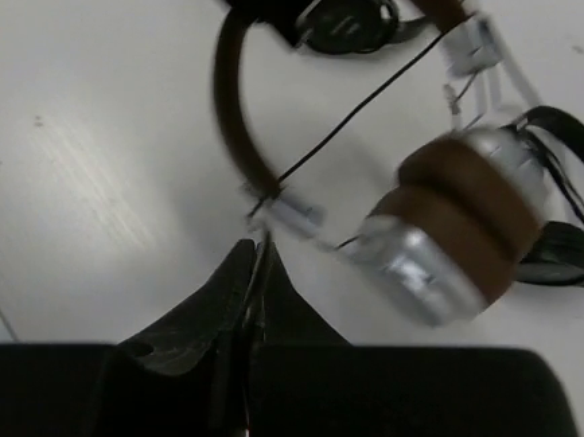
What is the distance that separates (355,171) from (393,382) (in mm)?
390

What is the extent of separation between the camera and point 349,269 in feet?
1.285

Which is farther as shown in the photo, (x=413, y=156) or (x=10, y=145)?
(x=10, y=145)

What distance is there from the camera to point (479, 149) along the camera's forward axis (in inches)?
9.98

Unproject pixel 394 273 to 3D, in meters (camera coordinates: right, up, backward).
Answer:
(0.048, -0.026, -0.251)

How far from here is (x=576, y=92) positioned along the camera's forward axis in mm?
501

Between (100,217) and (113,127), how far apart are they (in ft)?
0.227

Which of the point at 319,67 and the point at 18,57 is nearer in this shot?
the point at 18,57

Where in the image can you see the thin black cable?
(355, 112)

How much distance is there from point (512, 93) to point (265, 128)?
23.8cm

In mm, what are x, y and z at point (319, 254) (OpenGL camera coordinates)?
(20, -26, -389)

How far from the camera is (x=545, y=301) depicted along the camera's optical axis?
1.393ft

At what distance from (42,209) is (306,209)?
0.194m

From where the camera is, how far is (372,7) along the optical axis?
397 millimetres

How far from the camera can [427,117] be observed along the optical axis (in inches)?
17.69

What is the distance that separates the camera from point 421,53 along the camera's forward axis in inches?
18.42

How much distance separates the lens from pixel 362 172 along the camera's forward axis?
0.419 meters

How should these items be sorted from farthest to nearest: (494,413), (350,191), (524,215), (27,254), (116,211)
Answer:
(350,191), (116,211), (27,254), (524,215), (494,413)
